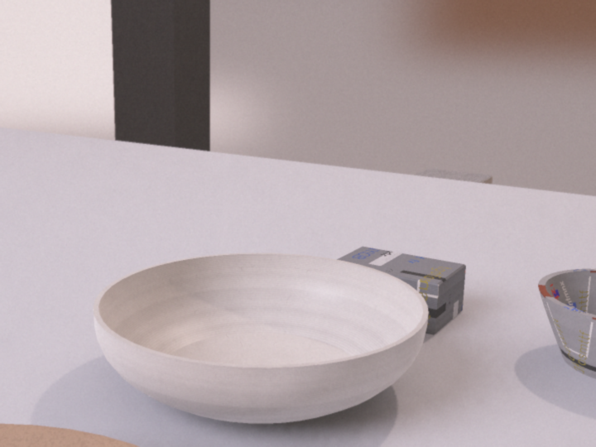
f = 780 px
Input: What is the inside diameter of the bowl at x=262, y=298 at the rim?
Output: 11.6 centimetres
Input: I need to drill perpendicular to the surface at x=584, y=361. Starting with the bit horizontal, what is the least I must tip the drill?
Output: 25 deg
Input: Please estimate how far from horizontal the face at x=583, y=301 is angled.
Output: 67 deg
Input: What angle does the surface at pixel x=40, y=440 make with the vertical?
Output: 65 deg
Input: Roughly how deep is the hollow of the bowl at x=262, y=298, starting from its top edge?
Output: 2.8 centimetres
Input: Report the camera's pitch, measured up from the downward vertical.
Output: 76 deg
